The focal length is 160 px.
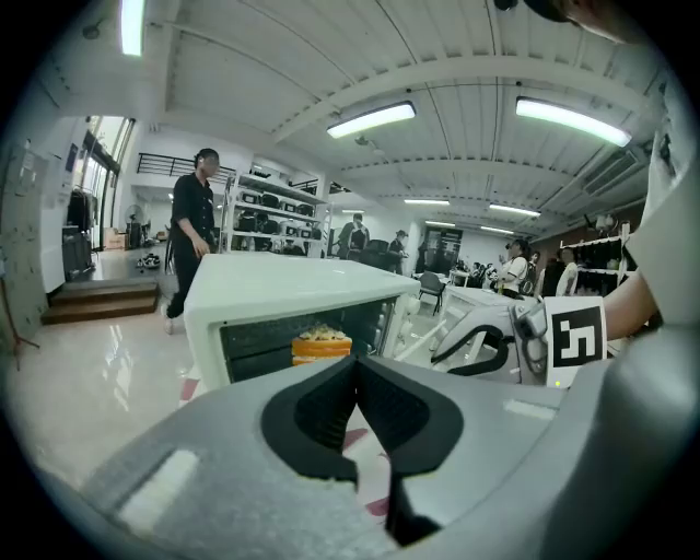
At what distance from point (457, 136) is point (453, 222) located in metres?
3.277

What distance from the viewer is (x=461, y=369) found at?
0.532ft

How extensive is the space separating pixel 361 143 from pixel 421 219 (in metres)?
3.403

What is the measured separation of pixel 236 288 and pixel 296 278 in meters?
0.090

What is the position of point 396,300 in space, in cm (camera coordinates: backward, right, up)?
(-34.9, 9.7, -5.9)

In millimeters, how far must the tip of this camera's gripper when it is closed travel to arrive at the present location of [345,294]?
107

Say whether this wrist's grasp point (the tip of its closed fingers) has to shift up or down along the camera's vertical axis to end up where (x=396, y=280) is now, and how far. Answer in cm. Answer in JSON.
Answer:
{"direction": "up", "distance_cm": 3.8}

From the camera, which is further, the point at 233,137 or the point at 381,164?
the point at 381,164

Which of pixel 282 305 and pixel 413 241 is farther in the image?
pixel 413 241

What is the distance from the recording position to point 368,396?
0.088 metres

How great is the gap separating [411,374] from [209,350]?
0.541 feet

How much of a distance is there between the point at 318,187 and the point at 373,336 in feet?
12.778

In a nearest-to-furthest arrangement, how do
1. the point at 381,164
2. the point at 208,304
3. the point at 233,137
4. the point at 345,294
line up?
the point at 208,304
the point at 345,294
the point at 233,137
the point at 381,164

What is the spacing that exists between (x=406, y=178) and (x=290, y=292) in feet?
14.192

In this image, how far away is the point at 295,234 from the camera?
9.697 ft

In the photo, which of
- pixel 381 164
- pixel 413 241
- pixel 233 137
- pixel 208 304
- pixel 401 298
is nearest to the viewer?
pixel 208 304

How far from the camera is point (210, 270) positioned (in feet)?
0.631

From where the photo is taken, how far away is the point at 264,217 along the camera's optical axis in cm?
249.9

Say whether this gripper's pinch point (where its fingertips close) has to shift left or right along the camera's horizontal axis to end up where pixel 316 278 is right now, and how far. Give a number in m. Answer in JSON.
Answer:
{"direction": "left", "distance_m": 0.062}

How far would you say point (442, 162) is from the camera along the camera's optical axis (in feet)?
8.196

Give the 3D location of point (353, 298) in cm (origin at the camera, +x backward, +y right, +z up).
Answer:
(-22.5, 0.3, -3.4)

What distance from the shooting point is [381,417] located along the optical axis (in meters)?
0.073

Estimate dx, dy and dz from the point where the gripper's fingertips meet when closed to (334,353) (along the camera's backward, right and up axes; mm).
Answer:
(-184, -42, -100)

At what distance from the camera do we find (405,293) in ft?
1.115

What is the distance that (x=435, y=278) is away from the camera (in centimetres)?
275.6

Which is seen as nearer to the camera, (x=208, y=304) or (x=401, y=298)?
(x=208, y=304)

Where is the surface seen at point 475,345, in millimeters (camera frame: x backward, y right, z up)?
(-1194, 1090, -637)
